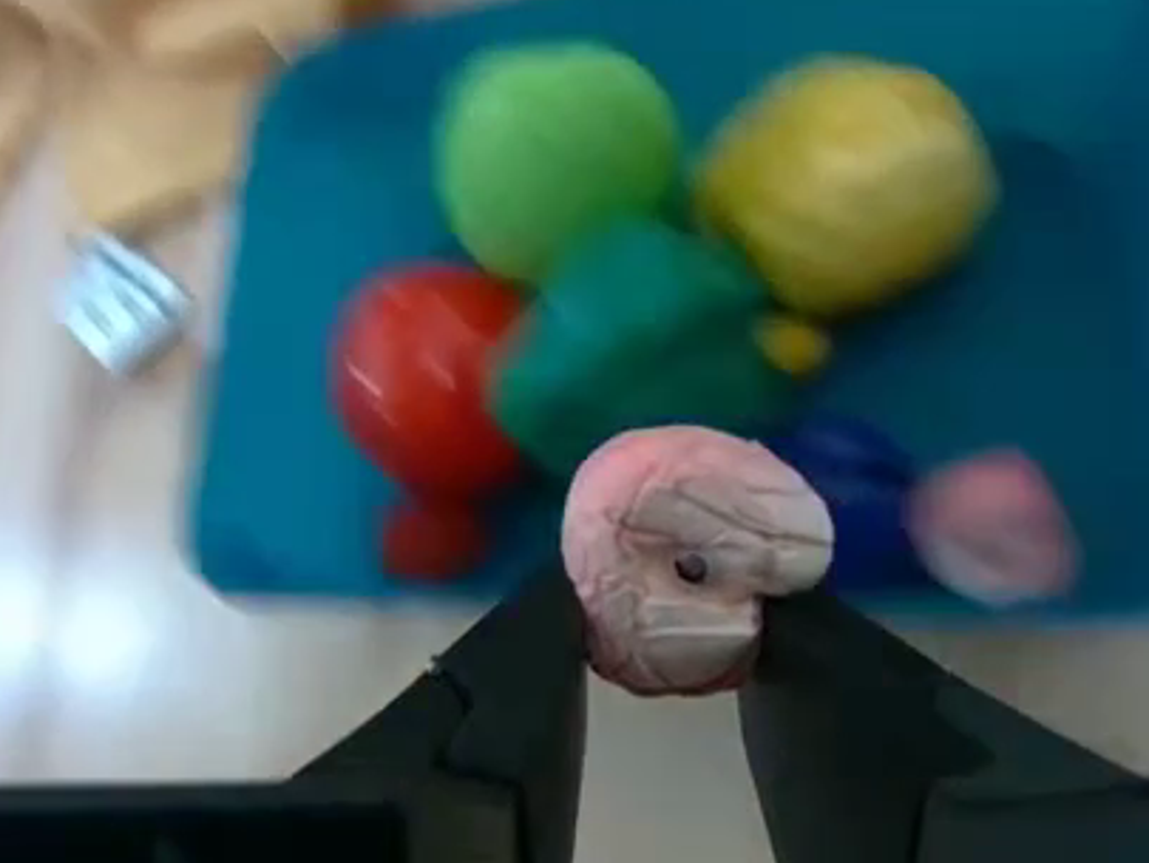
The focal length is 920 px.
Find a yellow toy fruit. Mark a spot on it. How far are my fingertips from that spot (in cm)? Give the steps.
Where the fingertips would meet: pixel (657, 597), depth ≈ 11.0 cm
Yellow toy fruit: pixel (844, 183), depth ≈ 18.7 cm
Forward = object depth − fingertip depth = 18.7 − 11.0 = 7.7 cm
Right of the fingertips ≈ 4.5 cm
Down from the fingertips ≈ -7.1 cm
Straight-line distance = √(forward² + right² + down²) = √(7.7² + 4.5² + (-7.1)²) = 11.4 cm
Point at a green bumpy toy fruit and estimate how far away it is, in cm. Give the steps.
Pixel: (560, 117)
Edge pixels: (446, 208), (653, 79)
Apparent size = √((653 − 446)² + (208 − 79)²) = 244 px
True size ≈ 5.3 cm
Distance = focal length × true size / apparent size = 920 × 5.3 / 244 = 20.0 cm
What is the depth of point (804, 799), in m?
0.079
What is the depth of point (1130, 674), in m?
0.185
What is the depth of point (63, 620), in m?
0.279
